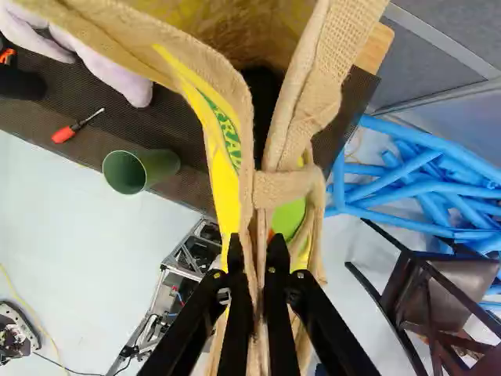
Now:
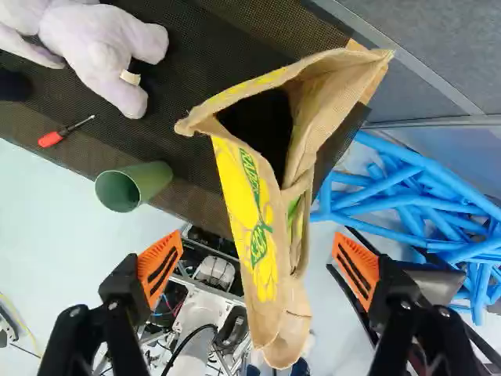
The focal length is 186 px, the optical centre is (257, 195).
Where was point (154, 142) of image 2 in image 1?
[160, 130]
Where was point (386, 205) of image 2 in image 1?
[404, 194]
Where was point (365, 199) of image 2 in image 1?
[382, 189]
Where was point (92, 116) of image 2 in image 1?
[102, 109]
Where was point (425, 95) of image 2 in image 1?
[437, 64]
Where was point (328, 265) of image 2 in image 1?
[347, 263]
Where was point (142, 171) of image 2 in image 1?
[149, 157]
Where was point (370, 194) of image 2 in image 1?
[386, 183]
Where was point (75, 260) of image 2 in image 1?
[94, 265]
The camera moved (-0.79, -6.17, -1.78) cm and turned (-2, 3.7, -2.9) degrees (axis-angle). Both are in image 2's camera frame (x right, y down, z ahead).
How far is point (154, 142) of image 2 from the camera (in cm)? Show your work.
Same point in image 1: (160, 130)
Lens distortion: small
Without the rotation = (160, 130) rotated by (2, -3.7, 2.9) degrees = (147, 115)
Shift in y = 115 − 142 = -27 px
Pixels from centre = 115 − 195 = -80 px
Depth = (focal length × move down − pixels from centre × move ahead) / shift = (186 × (-6.17) − (-80) × (-1.78)) / (-27) = (-1147.62 − 142.4) / (-27) = -1290.02 / (-27) = 47.8 cm
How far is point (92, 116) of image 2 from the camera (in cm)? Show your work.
Same point in image 1: (102, 109)
Lens distortion: small
Without the rotation = (102, 109) rotated by (2, -3.7, 2.9) degrees = (82, 87)
Shift in y = 87 − 116 = -29 px
Pixels from centre = 87 − 195 = -108 px
Depth = (focal length × move down − pixels from centre × move ahead) / shift = (186 × (-6.17) − (-108) × (-1.78)) / (-29) = (-1147.62 − 192.24) / (-29) = -1339.86 / (-29) = 46.2 cm
